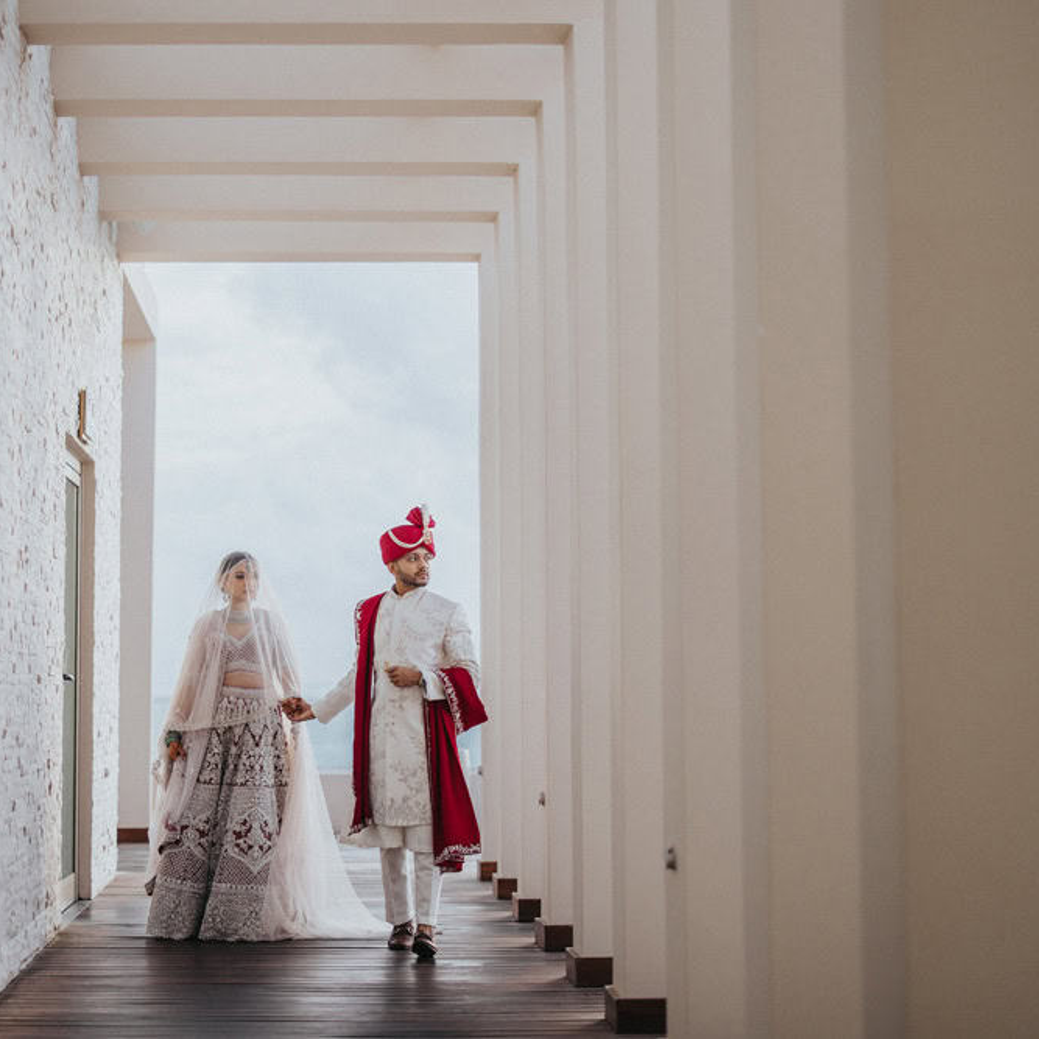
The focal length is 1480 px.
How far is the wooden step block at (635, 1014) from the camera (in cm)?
471.5
